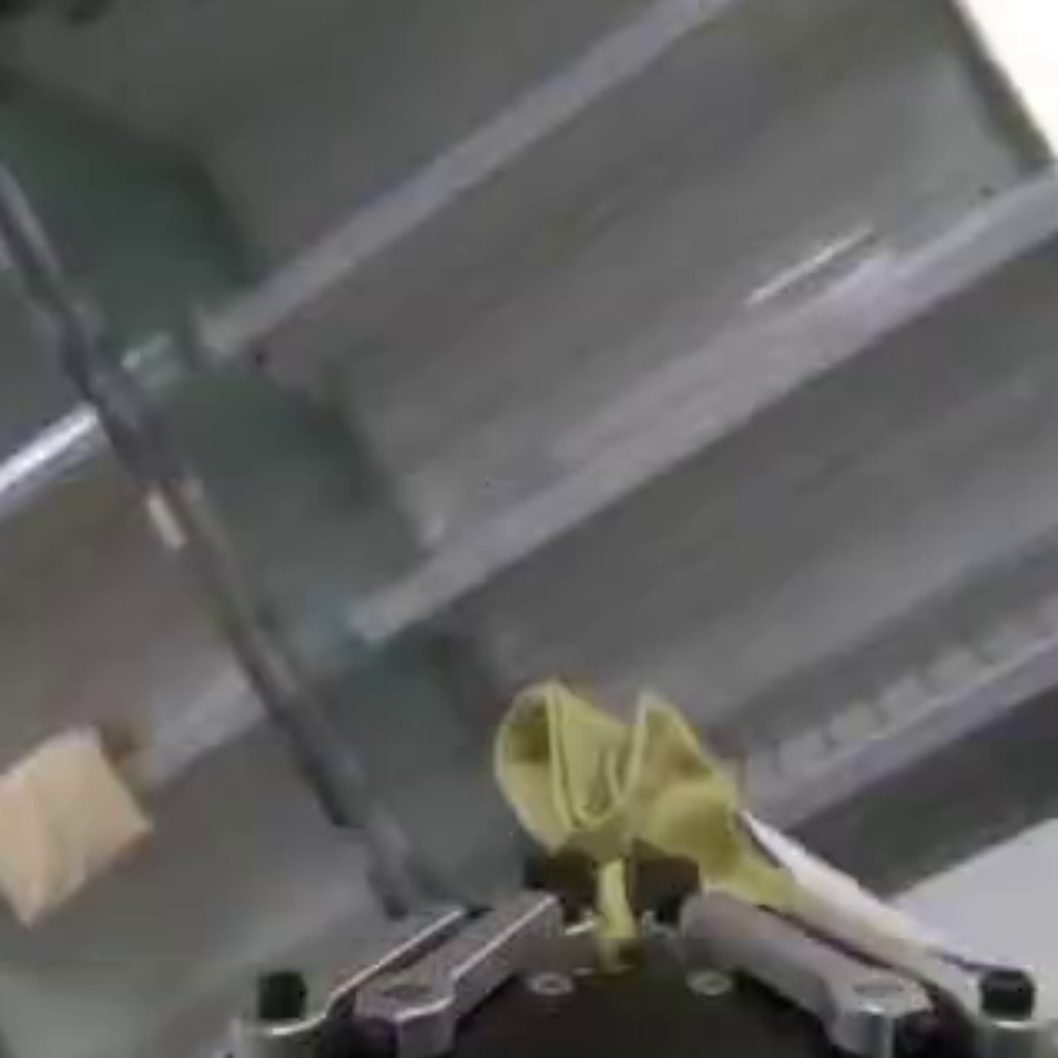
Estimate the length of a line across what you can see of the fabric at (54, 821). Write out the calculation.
Physical size ≈ 14.8 cm
Edge pixels: (18, 766), (92, 877)
Size in pixels = sqrt((92 - 18)^2 + (877 - 766)^2) = 133 px
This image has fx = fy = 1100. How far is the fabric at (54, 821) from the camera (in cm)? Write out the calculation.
Depth = focal length * physical size / size in pixels = 1100 * 14.8 / 133 = 122.4 cm
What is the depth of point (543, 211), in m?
1.368
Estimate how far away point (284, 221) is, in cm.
151.6
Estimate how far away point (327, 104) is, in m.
1.481
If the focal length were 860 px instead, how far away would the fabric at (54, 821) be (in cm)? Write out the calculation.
Depth = focal length * physical size / size in pixels = 860 * 14.8 / 133 = 95.7 cm
